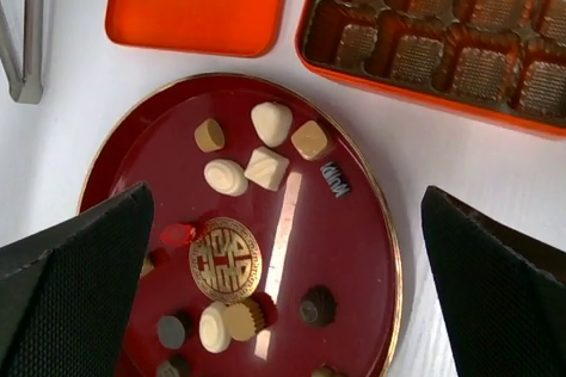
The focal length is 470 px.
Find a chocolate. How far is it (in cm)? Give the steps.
Location: (266, 168)
Edge pixels: (250, 160), (283, 177)
Apparent size = sqrt((283 - 250)^2 + (177 - 160)^2) = 37 px
True size: about 2.8 cm
Depth = focal length * true size / apparent size = 470 * 2.8 / 37 = 35.6 cm
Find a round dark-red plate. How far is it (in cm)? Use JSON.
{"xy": [358, 259], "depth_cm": 33.3}
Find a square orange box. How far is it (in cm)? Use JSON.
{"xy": [436, 96], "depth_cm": 26.2}
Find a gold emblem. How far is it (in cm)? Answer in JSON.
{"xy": [225, 259], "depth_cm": 38.1}
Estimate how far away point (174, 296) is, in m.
0.402
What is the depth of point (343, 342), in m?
0.335
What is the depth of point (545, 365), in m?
0.075
